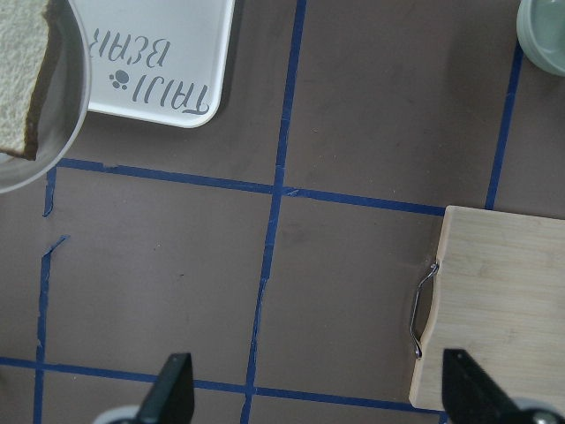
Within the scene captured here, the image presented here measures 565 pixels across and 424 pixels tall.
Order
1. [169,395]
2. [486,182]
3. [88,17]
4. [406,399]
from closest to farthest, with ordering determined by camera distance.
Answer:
[169,395] → [88,17] → [486,182] → [406,399]

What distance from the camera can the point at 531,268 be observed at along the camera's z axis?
0.451 meters

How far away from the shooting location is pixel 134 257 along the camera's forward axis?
0.456 metres

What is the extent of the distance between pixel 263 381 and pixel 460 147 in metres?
0.347

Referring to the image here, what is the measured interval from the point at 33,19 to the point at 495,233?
1.492 ft

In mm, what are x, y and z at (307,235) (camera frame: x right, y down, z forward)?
(26, 26, 458)

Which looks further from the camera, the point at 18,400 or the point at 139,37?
the point at 18,400

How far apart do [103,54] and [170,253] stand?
221mm

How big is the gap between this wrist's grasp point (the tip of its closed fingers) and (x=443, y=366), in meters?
0.047

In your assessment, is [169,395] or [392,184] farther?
[392,184]

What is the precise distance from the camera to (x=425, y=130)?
44.4 cm

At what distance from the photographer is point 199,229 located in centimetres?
45.4

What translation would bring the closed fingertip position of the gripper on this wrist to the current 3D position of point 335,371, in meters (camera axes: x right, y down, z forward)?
(0.049, 0.129, 0.321)

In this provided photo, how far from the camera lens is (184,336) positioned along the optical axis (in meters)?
0.471

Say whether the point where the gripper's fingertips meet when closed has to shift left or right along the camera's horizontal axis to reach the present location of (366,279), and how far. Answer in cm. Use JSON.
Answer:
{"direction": "right", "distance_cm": 8.2}

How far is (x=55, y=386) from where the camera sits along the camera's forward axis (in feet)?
1.564

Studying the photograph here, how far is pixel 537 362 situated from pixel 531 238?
5.79 inches

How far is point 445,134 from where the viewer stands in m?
0.445

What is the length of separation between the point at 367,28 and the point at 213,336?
37.7 cm

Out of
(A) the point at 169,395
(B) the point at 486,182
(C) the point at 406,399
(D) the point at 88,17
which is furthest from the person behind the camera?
(C) the point at 406,399

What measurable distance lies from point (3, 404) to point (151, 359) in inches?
7.31

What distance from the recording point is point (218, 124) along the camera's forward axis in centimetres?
43.9

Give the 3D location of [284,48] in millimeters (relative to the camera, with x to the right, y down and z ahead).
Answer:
(0, -171, 429)

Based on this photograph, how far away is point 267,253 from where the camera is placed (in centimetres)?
46.0

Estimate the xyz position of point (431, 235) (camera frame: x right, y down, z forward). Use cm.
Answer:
(16.4, 2.6, 46.0)

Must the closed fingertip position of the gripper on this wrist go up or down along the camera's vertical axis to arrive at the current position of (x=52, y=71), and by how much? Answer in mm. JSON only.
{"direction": "up", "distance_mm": 151}

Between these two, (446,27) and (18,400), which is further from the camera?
(18,400)
